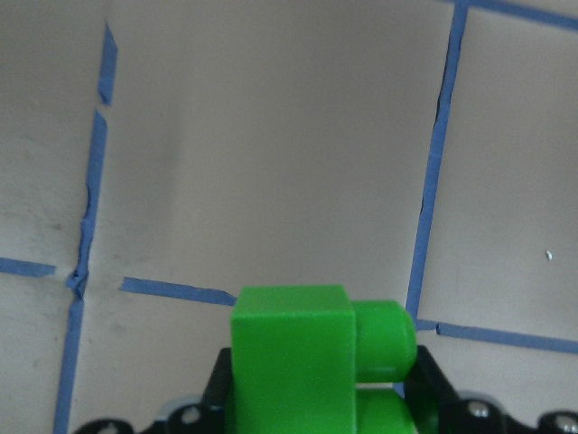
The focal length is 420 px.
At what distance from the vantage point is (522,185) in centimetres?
31.5

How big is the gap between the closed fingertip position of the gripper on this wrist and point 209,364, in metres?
0.165

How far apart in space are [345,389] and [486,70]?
273mm

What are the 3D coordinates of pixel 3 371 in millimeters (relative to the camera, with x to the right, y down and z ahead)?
(-200, 106, 290)

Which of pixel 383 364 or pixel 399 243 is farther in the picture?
pixel 399 243

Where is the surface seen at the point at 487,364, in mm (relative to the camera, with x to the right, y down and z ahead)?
(151, 112, 321)

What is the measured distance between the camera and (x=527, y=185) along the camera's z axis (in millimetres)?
315

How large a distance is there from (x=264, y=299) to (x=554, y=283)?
28.1 cm

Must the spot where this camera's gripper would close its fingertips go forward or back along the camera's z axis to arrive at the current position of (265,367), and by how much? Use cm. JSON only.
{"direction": "back", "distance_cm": 3.4}

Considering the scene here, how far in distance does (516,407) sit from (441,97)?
245mm

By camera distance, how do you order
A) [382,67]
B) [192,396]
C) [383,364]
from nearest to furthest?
[383,364] < [192,396] < [382,67]

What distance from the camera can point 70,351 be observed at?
0.960 feet

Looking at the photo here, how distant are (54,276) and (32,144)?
0.091m

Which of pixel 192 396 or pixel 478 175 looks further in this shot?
pixel 478 175

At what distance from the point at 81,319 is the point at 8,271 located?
59mm

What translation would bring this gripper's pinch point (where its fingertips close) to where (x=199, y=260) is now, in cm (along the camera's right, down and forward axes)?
(-7.7, -2.8, 13.7)

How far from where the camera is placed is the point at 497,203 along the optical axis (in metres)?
0.314

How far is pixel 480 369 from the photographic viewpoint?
1.052 feet

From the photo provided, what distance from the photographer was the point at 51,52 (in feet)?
0.924

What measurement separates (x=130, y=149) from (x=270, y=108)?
101 mm

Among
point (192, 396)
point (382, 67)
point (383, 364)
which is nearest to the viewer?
point (383, 364)

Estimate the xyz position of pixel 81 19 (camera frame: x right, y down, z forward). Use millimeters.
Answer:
(-141, -134, 282)

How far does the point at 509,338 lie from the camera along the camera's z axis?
1.053ft

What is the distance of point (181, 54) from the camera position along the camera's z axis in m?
0.289

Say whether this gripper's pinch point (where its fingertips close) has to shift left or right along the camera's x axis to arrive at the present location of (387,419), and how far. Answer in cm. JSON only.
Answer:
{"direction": "right", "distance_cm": 2.0}

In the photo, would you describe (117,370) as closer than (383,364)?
No

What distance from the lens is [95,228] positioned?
11.42 inches
